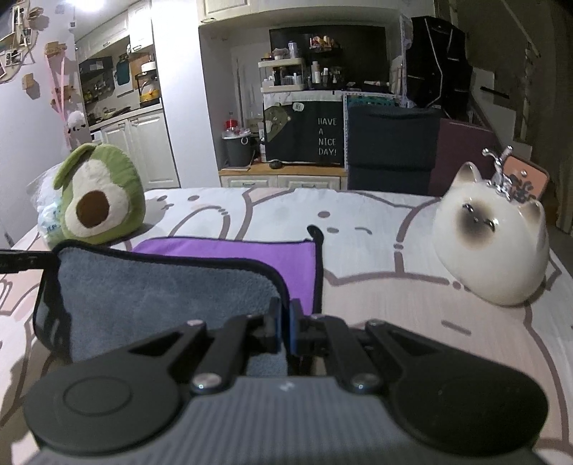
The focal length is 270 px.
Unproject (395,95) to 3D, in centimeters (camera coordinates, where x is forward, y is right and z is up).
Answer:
(156.9, 77.4, 105.0)

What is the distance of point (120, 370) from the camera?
0.054m

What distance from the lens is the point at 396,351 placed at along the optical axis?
67 millimetres

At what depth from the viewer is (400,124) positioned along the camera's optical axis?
2.892 feet

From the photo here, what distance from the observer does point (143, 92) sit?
78.48 inches

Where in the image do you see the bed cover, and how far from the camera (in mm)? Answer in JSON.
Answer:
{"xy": [411, 304], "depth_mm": 250}

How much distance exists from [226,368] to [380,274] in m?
0.261

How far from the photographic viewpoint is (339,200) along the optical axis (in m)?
0.444

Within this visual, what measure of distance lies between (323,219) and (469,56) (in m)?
1.875

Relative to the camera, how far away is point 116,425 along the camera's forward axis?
0.114 feet

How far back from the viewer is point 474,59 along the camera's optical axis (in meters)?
1.146

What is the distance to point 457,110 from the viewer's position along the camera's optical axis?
136.7cm

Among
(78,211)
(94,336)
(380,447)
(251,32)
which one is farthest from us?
(251,32)

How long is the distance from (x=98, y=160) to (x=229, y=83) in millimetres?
2095

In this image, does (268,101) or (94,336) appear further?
(268,101)

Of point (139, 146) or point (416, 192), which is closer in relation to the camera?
point (416, 192)

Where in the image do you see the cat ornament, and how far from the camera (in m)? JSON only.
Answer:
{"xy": [490, 243], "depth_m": 0.214}

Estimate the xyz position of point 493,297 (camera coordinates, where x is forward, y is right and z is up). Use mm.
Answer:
(223, 227, -60)

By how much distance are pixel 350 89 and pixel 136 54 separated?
199.8 cm
